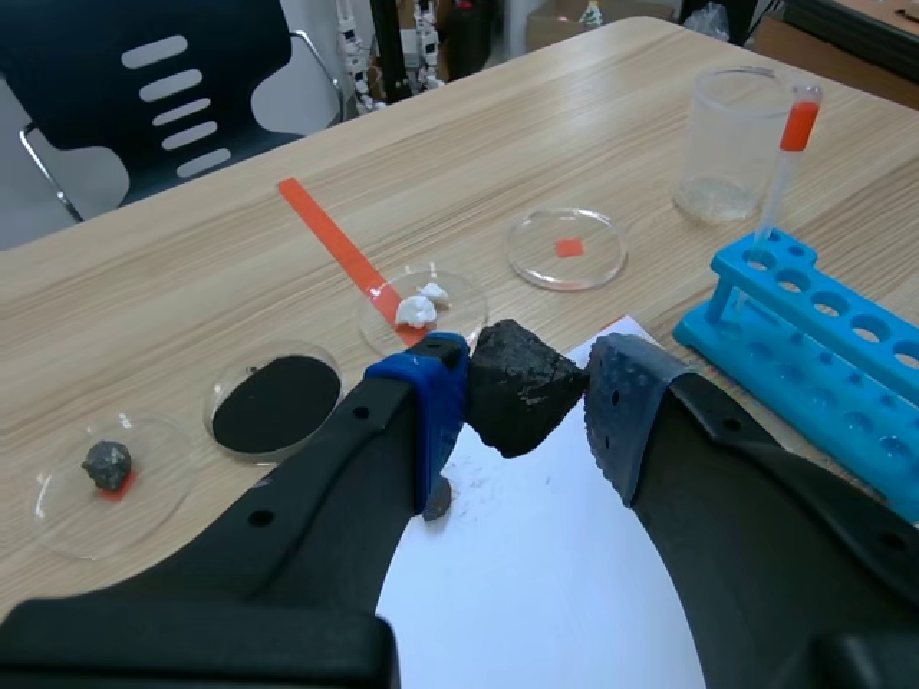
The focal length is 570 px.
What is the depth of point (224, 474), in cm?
32.9
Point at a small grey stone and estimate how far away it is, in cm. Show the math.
Position in the image: (106, 462)
Endpoints: (87, 453), (128, 475)
Apparent size = √((128 − 87)² + (475 − 453)²) = 47 px
Real size ≈ 2.5 cm
Depth = focal length × real size ÷ apparent size = 570 × 2.5 ÷ 47 = 30.3 cm
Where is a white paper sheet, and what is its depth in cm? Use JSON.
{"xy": [537, 587], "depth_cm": 27.8}
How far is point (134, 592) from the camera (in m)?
0.064
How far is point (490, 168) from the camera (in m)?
0.518
